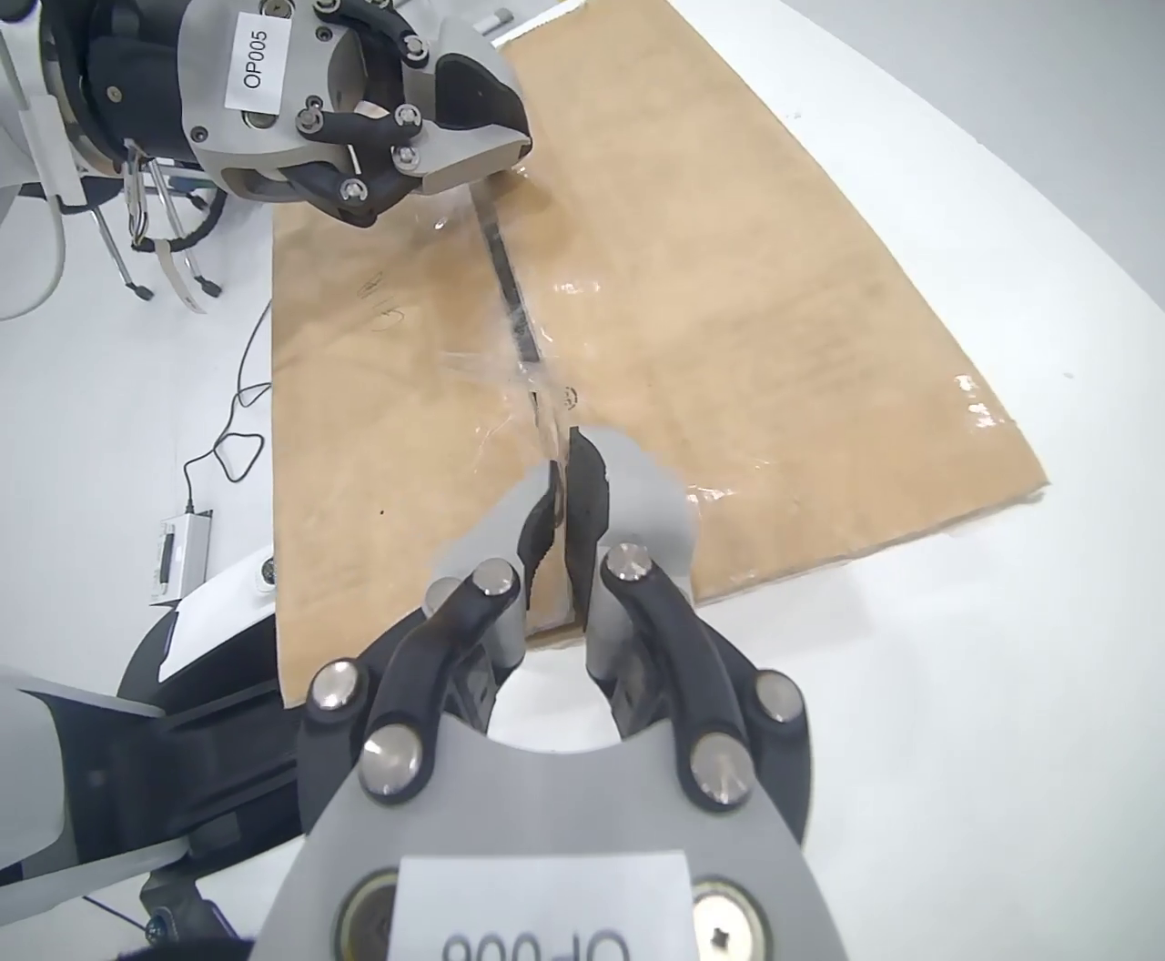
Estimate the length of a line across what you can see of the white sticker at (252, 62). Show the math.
Physical size: about 1.9 cm
Endpoints: (231, 59), (285, 67)
Size in the image = sqrt((285 - 231)^2 + (67 - 59)^2) = 55 px
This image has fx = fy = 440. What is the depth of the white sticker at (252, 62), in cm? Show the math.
Depth = focal length * physical size / size in the image = 440 * 1.9 / 55 = 15.2 cm
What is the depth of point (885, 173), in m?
0.31
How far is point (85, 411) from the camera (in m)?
1.60
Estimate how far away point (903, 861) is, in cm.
20.2
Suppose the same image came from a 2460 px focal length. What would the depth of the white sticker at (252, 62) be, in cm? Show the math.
Depth = focal length * physical size / size in the image = 2460 * 1.9 / 55 = 85.0 cm
